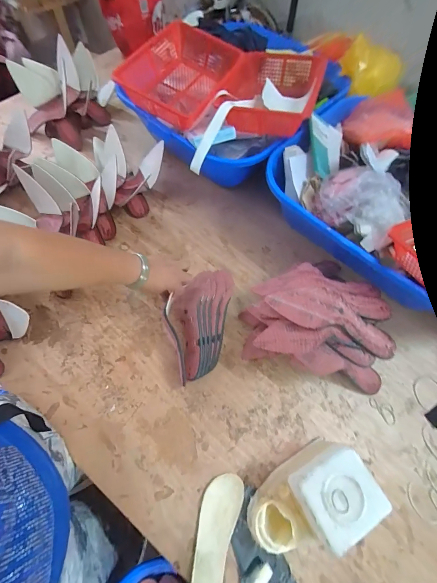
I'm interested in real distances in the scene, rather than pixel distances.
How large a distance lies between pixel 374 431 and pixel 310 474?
22.9 cm

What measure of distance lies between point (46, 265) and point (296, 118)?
0.664 meters

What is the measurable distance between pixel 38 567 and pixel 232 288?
1.658 ft

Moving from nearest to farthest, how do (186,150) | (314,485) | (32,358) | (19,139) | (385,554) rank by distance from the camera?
1. (314,485)
2. (385,554)
3. (32,358)
4. (186,150)
5. (19,139)

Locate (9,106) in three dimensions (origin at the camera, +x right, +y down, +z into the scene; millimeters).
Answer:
(-716, -633, 929)

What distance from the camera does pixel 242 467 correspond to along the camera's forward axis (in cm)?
52.4

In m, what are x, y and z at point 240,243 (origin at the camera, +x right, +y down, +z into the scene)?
(0.061, -0.133, 0.755)

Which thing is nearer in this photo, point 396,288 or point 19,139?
point 396,288

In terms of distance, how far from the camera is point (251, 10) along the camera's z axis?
1.061 meters

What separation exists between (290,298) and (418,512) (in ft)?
1.518

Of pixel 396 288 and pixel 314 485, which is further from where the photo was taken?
pixel 396 288

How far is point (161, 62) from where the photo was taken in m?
0.807

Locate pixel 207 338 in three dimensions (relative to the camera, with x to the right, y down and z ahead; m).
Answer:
(-0.024, 0.101, 0.580)

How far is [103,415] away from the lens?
0.547 meters

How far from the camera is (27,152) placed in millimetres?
785

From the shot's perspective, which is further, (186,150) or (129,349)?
(186,150)

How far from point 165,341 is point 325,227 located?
43.7 centimetres

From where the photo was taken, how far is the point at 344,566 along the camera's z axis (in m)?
0.473

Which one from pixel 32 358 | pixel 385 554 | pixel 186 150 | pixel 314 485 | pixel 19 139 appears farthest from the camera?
pixel 19 139

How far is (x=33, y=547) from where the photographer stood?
240mm

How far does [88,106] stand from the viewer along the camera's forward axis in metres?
0.941

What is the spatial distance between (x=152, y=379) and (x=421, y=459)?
57.3 cm

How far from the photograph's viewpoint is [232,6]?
1.077 metres
